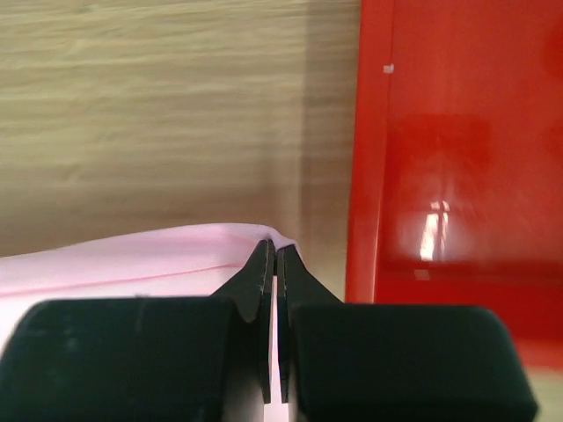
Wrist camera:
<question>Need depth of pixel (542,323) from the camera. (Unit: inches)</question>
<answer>The distance between the lens and pixel (542,323) is 7.0 inches.</answer>
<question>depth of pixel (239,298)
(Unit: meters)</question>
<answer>Pixel (239,298) is at a depth of 0.086 meters.</answer>
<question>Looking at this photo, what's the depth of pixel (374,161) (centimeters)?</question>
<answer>Along the camera's viewing axis, pixel (374,161) is 15.5 centimeters out.</answer>
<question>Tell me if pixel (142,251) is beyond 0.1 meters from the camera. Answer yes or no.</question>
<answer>yes</answer>
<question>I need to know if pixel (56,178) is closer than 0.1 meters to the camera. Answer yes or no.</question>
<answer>no</answer>
